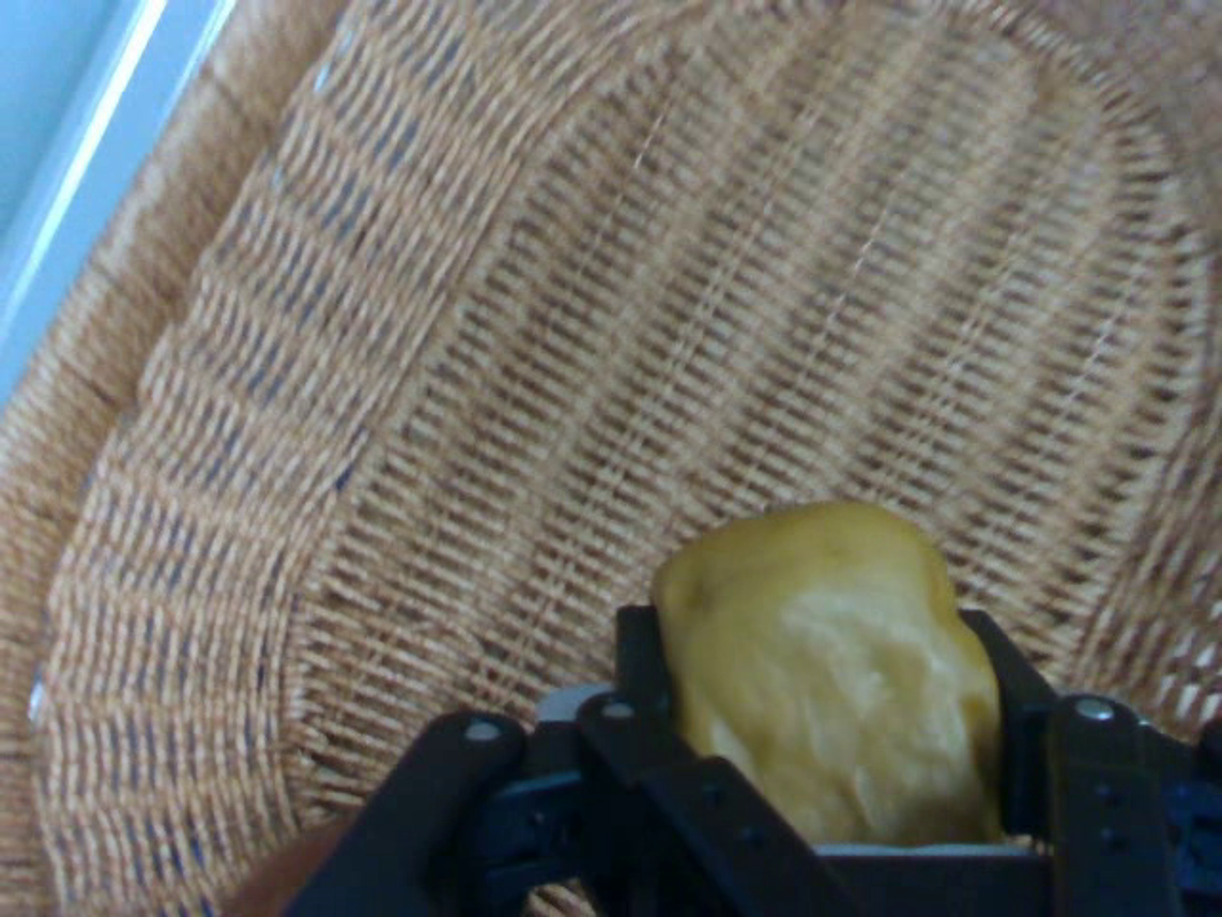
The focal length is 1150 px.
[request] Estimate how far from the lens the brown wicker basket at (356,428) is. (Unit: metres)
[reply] Looking through the camera, the brown wicker basket at (356,428) is about 0.297 meters away.
